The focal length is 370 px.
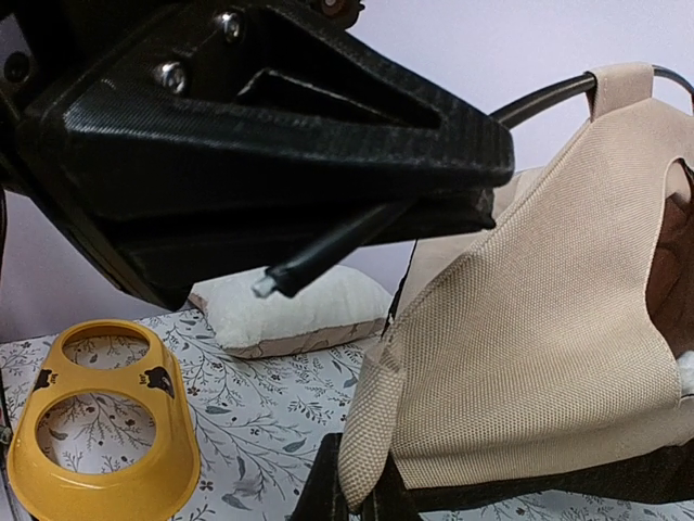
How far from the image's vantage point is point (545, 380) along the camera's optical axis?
98 millimetres

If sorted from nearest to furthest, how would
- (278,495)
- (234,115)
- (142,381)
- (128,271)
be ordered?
(234,115) < (128,271) < (278,495) < (142,381)

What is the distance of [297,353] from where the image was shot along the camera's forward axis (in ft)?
1.942

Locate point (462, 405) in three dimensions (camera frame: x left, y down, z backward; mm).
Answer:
(-33, 43, -99)

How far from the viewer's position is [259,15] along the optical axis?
2.71 inches

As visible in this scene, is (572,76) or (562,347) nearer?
(562,347)

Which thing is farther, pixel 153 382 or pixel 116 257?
pixel 153 382

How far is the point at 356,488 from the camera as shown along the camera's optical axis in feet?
0.223

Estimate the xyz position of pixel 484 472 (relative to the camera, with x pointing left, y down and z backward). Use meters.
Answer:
(-0.044, 0.069, -0.100)

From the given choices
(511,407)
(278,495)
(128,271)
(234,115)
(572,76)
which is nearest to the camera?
(234,115)

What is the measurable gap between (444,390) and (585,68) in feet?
2.322

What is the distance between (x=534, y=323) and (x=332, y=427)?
0.392 meters

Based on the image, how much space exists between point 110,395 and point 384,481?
45.8 cm

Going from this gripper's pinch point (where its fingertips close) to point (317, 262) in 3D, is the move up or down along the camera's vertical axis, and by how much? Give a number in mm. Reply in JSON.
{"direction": "up", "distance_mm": 52}

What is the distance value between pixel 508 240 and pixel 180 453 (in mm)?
356

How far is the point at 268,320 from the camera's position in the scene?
0.511 metres

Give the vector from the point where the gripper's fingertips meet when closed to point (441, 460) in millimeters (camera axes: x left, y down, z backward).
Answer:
(-27, 9, -4)

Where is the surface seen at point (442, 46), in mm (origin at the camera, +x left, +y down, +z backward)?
(-204, -457, -691)

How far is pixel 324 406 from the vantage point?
18.67 inches

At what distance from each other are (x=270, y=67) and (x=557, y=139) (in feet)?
2.188

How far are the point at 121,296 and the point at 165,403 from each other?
363 millimetres

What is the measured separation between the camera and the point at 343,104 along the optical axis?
76 millimetres

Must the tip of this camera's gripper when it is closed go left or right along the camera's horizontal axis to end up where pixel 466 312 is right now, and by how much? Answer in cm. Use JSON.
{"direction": "right", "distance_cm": 3.4}

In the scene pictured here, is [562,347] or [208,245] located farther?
[562,347]

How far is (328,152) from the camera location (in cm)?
5.2

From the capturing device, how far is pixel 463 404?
0.326ft

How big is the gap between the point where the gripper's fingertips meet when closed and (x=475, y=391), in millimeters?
39
